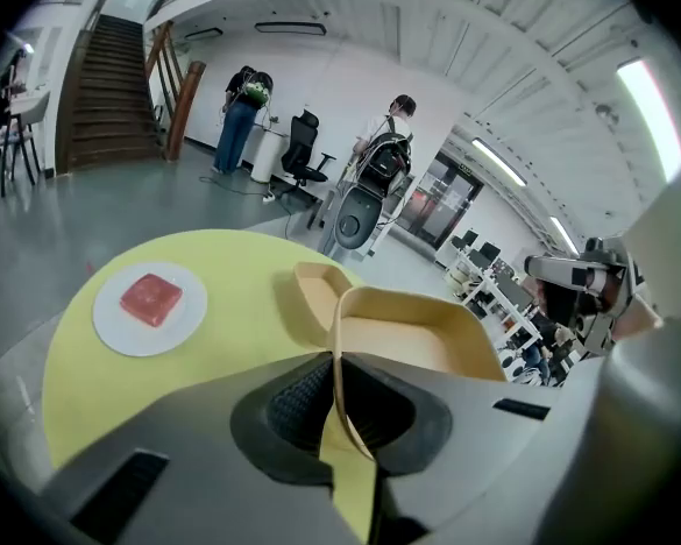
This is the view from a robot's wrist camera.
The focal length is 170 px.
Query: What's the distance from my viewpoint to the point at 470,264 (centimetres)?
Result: 301 centimetres.
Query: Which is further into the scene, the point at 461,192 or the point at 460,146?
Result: The point at 461,192.
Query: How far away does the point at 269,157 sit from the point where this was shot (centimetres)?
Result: 203 centimetres.
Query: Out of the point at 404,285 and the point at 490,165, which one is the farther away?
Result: The point at 490,165.
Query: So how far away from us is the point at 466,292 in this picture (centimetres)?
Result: 316 centimetres.
